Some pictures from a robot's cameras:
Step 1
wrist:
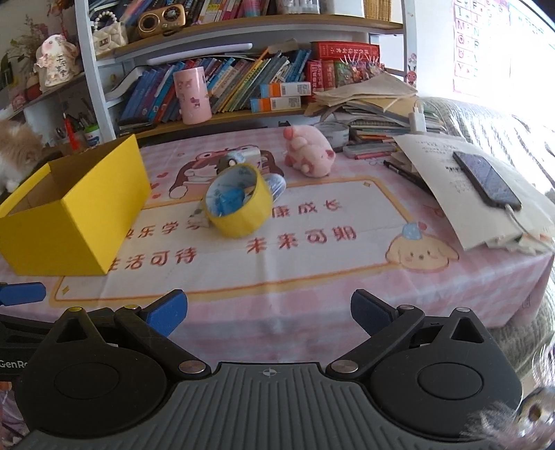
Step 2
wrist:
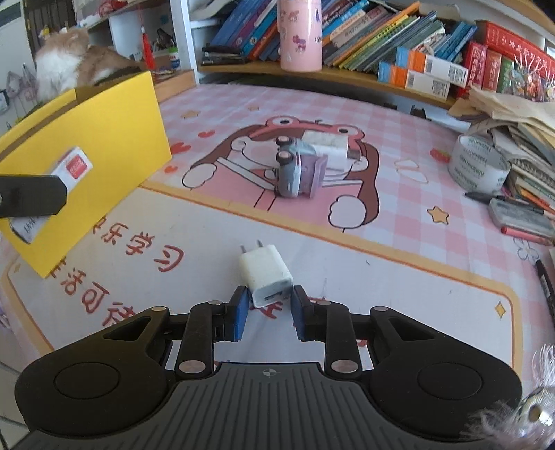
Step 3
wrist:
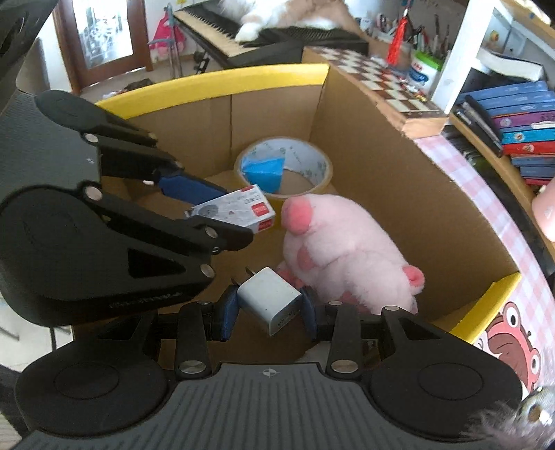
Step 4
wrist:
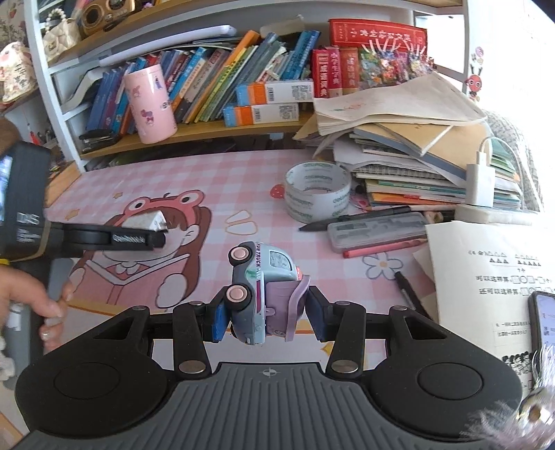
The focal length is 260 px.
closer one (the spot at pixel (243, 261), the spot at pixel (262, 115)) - the spot at pixel (243, 261)
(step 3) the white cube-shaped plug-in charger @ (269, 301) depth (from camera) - 124 mm
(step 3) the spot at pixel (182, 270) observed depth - 94 mm
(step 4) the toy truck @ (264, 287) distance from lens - 118 mm
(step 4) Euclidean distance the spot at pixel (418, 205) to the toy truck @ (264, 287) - 257 mm
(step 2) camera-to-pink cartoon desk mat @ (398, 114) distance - 385 mm
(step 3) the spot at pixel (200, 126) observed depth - 208 mm
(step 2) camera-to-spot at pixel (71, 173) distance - 99 mm
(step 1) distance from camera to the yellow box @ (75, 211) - 231 mm
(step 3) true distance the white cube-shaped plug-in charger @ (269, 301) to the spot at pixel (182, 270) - 49 mm
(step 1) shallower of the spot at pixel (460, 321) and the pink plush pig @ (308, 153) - the spot at pixel (460, 321)
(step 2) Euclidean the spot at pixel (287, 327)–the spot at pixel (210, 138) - 270 mm
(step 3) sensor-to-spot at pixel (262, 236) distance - 227 mm
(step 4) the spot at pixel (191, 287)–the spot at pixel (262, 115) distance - 358 mm
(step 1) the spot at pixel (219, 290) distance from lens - 259 mm
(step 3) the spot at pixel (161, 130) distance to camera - 192 mm
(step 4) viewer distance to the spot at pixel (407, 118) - 260 mm
